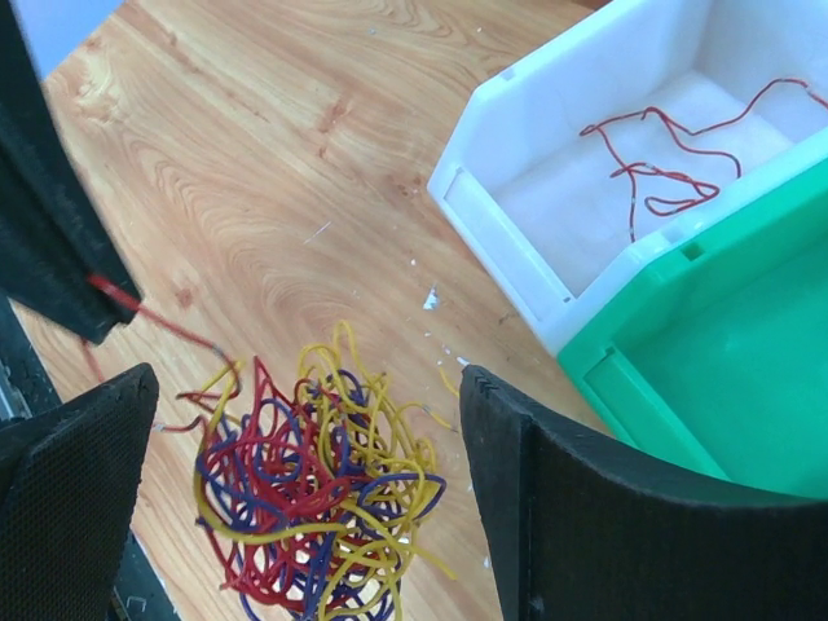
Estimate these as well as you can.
For the fingers to line up with the white plastic bin near 685,57, the hand should shift 20.4 centimeters to the right.
Measured from the fingertips, the green plastic bin near 722,362 is 22.0 centimeters away.
Only counting the approach direction, the white plastic bin near 685,57 is forward of the fingertip plane by 22.6 centimeters.
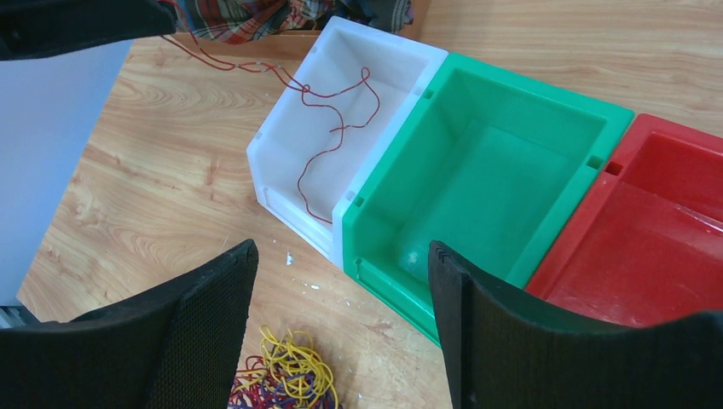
For the fingers to line up with the red plastic bin near 631,267, the hand should shift 18.7 centimeters to the right.
Measured from the fingertips, the white plastic bin near 352,46 is 23.8 centimeters away.
Only counting the approach direction, the red plastic bin near 631,267 is forward of the fingertip plane by 4.2 centimeters.
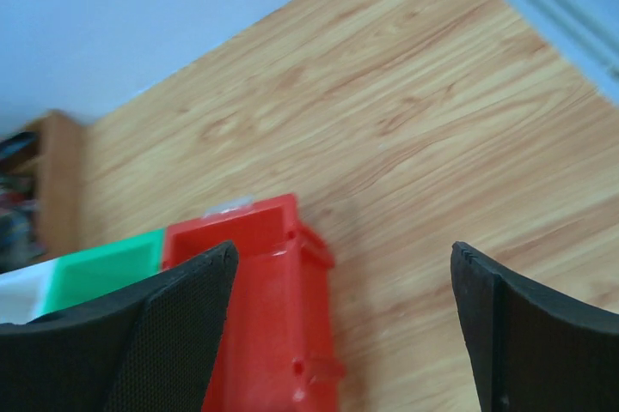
For the fingers to line up with the red plastic bin near 278,369, the hand should shift 6.1 centimeters to the left.
Measured from the fingertips, the green plastic bin near 95,270 is 31.2 centimeters away.
Only counting the approach direction, the red plastic bin near 278,369 is forward of the fingertip plane by 1.0 centimeters.
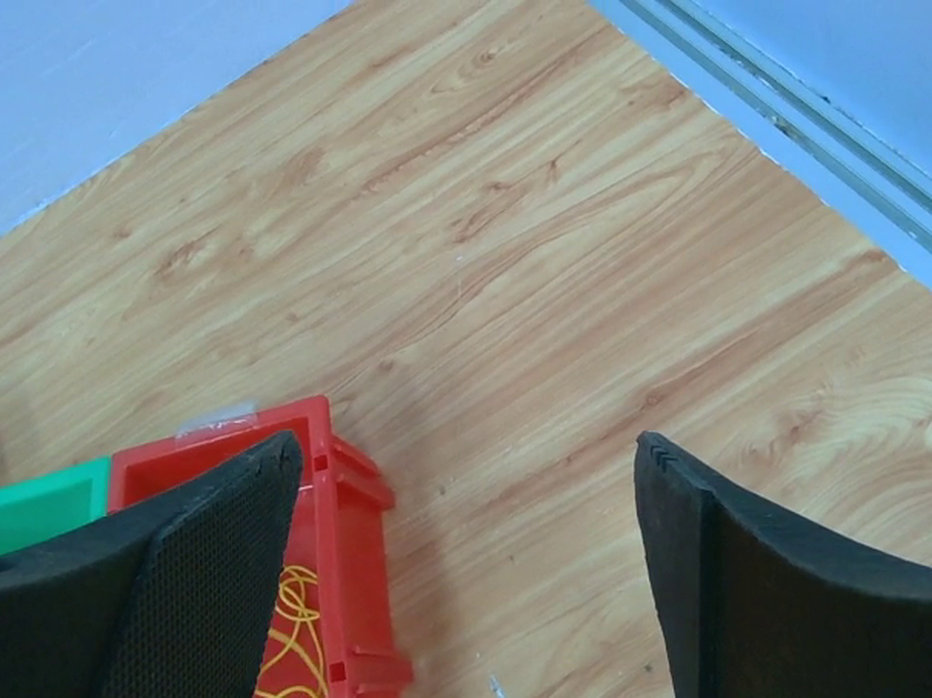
For the fingers to line up with the green plastic bin near 9,518, the hand should shift 25.6 centimeters to the left.
Only counting the approach direction, the green plastic bin near 9,518 is forward of the fingertip plane by 8.2 centimeters.
